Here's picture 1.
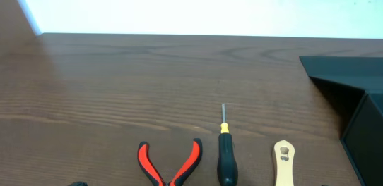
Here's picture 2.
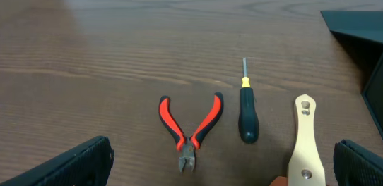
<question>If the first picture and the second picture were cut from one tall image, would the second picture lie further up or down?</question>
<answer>down</answer>
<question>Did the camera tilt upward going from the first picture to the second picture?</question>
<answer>no</answer>
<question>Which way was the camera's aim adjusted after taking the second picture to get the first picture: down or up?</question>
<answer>up</answer>
